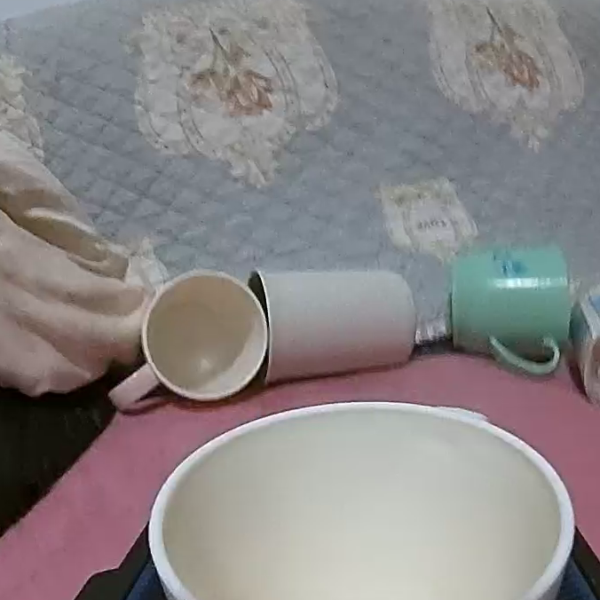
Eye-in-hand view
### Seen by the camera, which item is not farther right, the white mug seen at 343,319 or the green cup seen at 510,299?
the white mug

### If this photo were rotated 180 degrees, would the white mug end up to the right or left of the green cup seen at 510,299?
right

